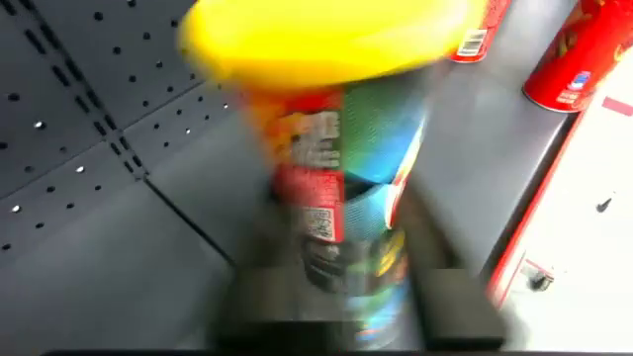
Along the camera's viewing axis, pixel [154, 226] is 28.5 cm out.
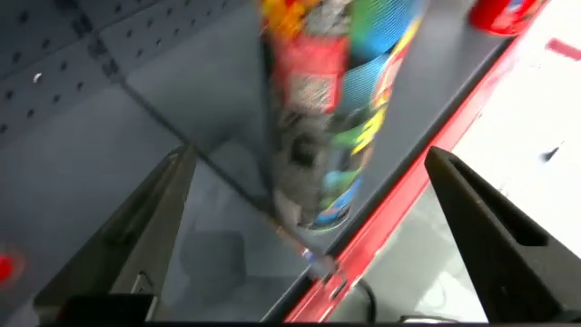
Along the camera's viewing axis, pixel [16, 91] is 27.7 cm out.
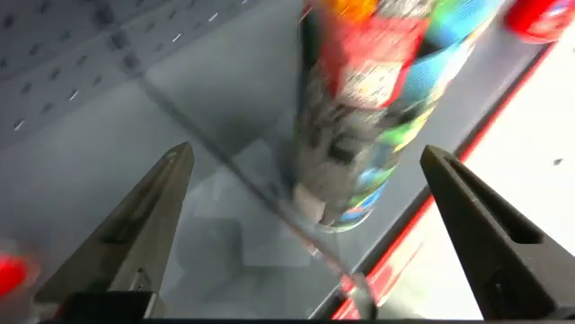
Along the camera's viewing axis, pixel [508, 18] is 34.8 cm out.
